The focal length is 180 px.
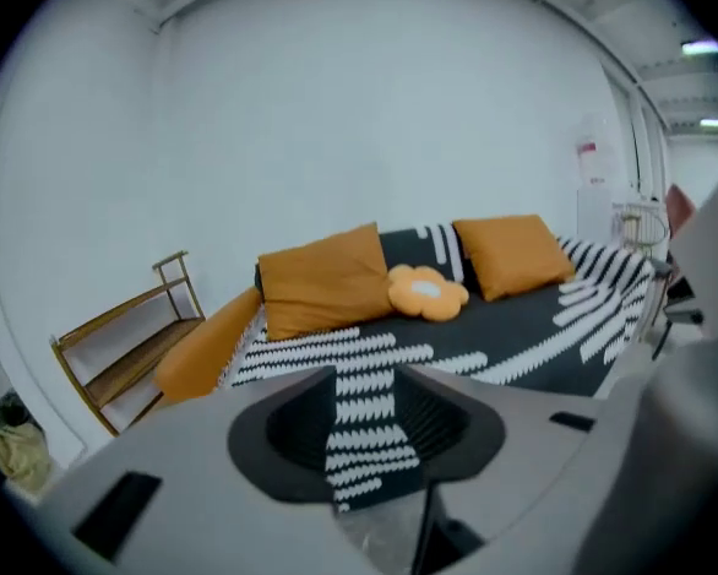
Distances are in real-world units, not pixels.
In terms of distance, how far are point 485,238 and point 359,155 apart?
0.655 metres

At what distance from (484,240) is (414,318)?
450 mm

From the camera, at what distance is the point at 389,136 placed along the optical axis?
2.176 feet

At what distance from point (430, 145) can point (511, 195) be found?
523 millimetres

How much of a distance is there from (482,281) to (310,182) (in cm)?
84.7

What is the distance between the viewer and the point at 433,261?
787 mm

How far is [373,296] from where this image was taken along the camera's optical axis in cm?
66.2

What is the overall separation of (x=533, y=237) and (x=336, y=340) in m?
0.963

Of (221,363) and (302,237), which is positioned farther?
(302,237)

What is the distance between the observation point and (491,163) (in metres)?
0.700

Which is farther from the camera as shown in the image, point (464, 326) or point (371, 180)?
point (371, 180)

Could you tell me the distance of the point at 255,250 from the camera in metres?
0.844

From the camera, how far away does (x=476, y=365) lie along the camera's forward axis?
405mm

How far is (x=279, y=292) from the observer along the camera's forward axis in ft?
2.262

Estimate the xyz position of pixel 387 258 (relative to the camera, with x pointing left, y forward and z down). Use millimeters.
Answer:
(-126, 793, -129)

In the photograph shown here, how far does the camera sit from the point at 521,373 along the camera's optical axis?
0.336 meters

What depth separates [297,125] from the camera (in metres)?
0.638

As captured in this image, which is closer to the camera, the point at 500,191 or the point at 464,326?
the point at 464,326

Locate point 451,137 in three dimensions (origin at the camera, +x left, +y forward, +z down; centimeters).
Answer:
(-43.3, 65.9, -69.9)

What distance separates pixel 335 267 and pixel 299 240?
277 mm

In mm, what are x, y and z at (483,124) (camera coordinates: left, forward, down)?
(-622, 621, -810)
